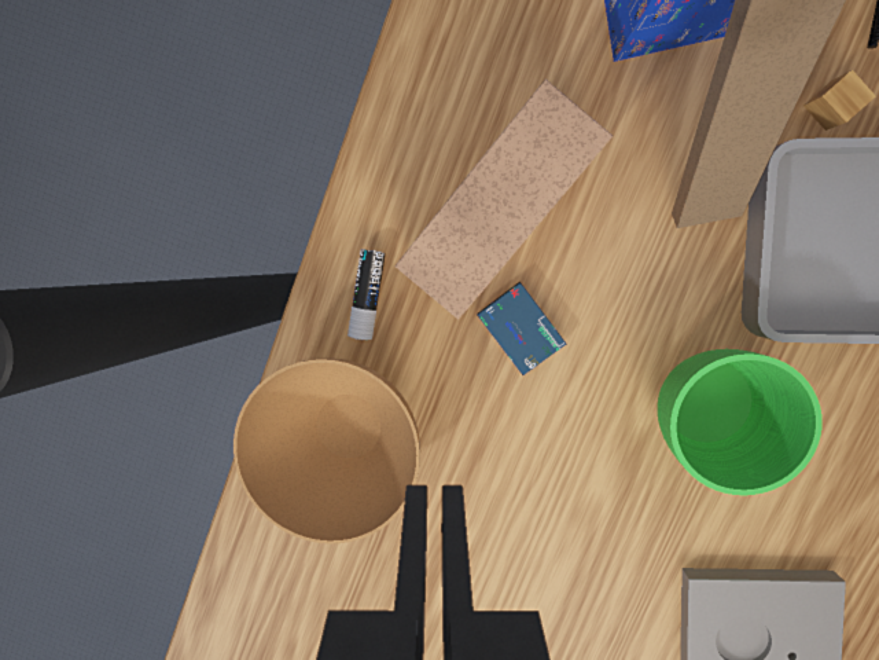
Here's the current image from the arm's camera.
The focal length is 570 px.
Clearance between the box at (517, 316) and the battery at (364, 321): 3 inches
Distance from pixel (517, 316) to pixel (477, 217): 4 inches
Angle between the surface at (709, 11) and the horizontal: 90 degrees
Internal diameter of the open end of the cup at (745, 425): 3 inches
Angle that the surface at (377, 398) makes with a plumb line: 47 degrees
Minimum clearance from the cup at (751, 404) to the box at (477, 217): 5 inches
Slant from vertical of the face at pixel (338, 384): 47 degrees
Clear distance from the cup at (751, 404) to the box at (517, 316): 3 inches
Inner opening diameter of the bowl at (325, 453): 5 inches
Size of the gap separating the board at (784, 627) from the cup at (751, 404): 4 inches
